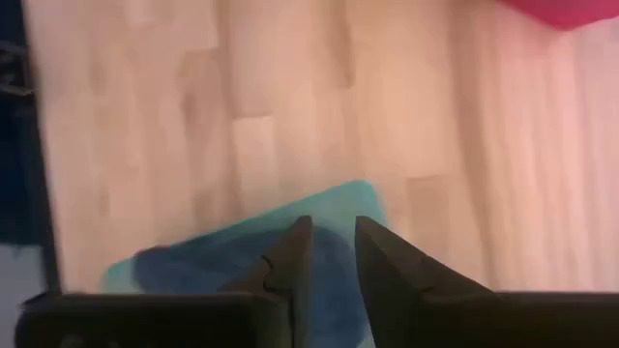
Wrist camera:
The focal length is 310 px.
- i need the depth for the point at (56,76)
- 326 millimeters.
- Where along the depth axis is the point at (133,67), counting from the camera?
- 329 millimeters.
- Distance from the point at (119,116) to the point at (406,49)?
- 318 millimeters.
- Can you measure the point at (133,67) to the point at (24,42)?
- 112 millimeters.
